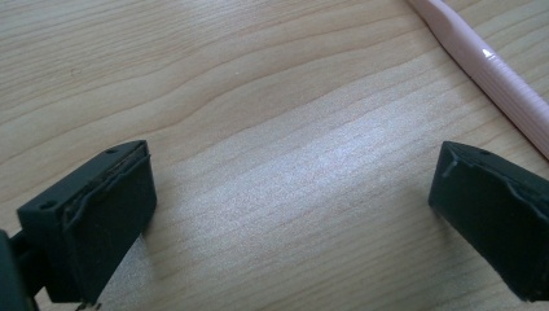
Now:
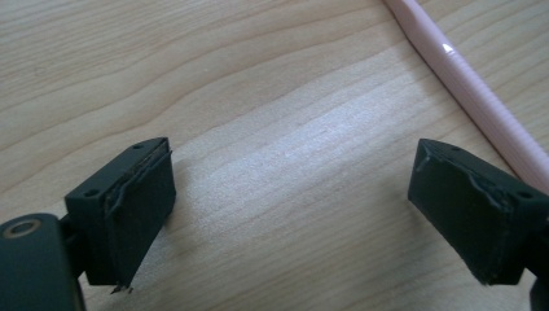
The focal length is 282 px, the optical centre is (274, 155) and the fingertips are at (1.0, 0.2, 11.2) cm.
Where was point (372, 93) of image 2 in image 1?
[407, 98]
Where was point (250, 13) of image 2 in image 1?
[281, 20]
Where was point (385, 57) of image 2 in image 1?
[419, 63]
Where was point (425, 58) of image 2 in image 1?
[461, 65]
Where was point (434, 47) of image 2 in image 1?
[472, 51]
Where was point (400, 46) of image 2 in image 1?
[434, 52]
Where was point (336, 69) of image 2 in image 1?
[369, 74]
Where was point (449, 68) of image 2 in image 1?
[489, 72]
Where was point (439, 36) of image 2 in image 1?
[477, 41]
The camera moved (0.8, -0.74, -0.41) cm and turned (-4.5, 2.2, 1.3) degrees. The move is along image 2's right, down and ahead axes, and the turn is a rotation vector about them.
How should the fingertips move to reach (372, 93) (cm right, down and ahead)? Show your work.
Same point in image 1: (407, 98)
Lens distortion: small
Corrected for the turn = (407, 98) rotated by (4.5, -2.2, -1.3) degrees = (395, 73)
Disparity in x = 395 - 372 = 23 px
Pixels from centre = 395 - 274 = 121 px
Depth = (focal length * move right - pixels from centre * move ahead) / disparity = (282 * 0.8 - 121 * (-0.41)) / 23 = (225.6 - (-49.61)) / 23 = 275.21 / 23 = 12.0 cm
Right of the camera = (x - centre x) * depth / focal length = (372 - 274) * 12.0 / 282 = 4.2 cm
Down from the camera = (y - centre y) * depth / focal length = (93 - 155) * 12.0 / 282 = -2.6 cm
Offset = (right, down, depth) - fingertips = (4.2, -2.6, 12.0) - (1.0, 0.2, 11.2) = (3.2, -2.8, 0.8) cm
Would the fingertips close on that exact spot? no
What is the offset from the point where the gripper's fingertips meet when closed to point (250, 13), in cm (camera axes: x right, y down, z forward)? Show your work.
Same point in image 1: (281, 20)
Lens distortion: small
Corrected for the turn = (281, 20) rotated by (4.5, -2.2, -1.3) degrees = (267, -8)
Disparity in y = -8 - 13 = -21 px
Pixels from centre = -8 - 155 = -163 px
Depth = (focal length * move down - pixels from centre * move ahead) / disparity = (282 * (-0.74) - (-163) * (-0.41)) / (-21) = (-208.68 - 66.83) / (-21) = -275.51 / (-21) = 13.1 cm
Right of the camera = (x - centre x) * depth / focal length = (250 - 274) * 13.1 / 282 = -1.1 cm
Down from the camera = (y - centre y) * depth / focal length = (13 - 155) * 13.1 / 282 = -6.6 cm
Offset = (right, down, depth) - fingertips = (-1.1, -6.6, 13.1) - (1.0, 0.2, 11.2) = (-2.1, -6.8, 1.9) cm
Would the fingertips close on that exact spot? no
